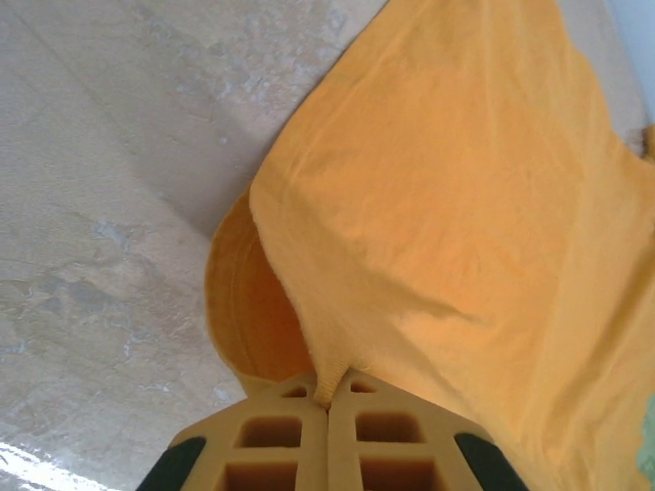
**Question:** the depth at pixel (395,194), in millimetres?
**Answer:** The depth is 276 millimetres.

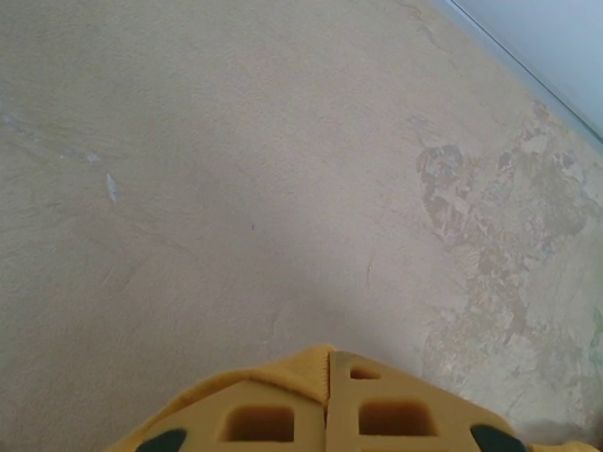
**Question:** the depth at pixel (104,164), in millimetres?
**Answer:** The depth is 223 millimetres.

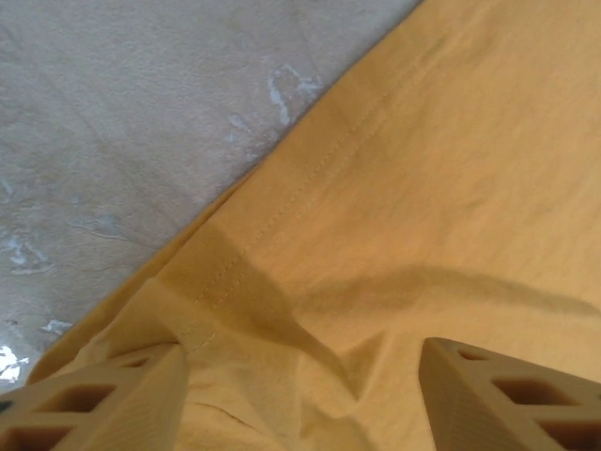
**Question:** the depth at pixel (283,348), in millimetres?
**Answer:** The depth is 128 millimetres.

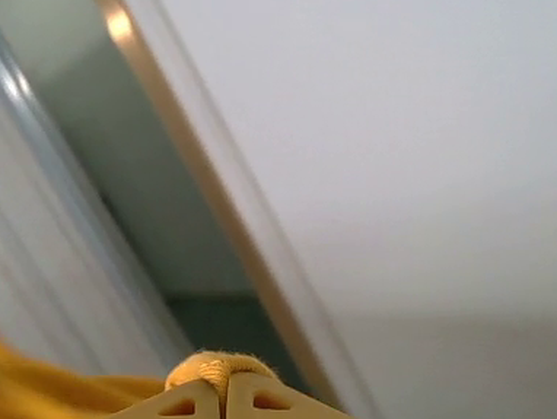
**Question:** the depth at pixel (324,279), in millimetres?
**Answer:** The depth is 842 millimetres.

